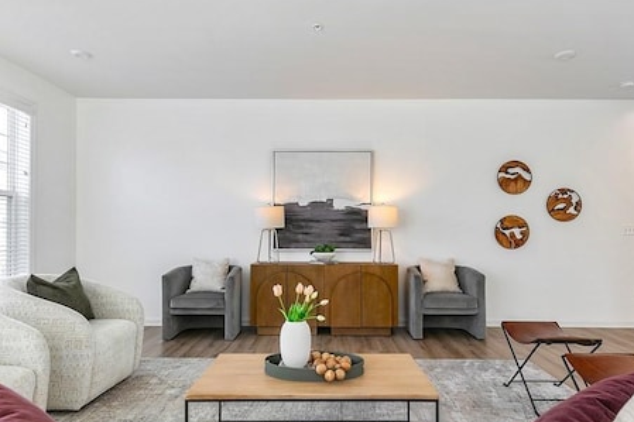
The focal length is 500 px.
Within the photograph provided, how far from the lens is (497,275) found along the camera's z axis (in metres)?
5.97

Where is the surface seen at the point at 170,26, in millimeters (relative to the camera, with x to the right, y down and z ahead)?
(-1119, -1406, 3876)

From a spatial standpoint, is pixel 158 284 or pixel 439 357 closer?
pixel 439 357

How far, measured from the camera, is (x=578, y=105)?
239 inches

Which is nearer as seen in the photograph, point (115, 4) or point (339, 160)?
point (115, 4)

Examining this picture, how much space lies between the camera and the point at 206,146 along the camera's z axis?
606 centimetres

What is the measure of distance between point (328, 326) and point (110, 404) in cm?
275

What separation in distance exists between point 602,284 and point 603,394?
5.74m

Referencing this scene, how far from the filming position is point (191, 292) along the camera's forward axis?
5.34m

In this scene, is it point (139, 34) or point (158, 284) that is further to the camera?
point (158, 284)

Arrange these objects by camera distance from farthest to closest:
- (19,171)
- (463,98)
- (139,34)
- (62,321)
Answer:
(463,98), (19,171), (139,34), (62,321)

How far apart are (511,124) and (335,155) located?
2138 millimetres

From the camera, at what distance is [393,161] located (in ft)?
19.8

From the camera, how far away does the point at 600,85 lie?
17.8 ft

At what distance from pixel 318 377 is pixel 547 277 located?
4.48 m

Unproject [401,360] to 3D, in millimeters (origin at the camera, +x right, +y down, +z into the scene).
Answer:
(470, 832, 2782)

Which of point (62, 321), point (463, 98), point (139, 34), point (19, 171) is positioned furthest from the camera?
point (463, 98)

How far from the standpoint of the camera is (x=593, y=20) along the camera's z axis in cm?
377

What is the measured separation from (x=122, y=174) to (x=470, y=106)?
14.0 ft

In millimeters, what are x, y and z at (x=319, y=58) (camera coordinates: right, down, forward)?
(24, -1367, 4572)

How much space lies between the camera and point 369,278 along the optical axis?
216 inches

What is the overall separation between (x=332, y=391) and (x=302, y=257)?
148 inches

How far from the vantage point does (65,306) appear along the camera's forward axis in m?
3.39
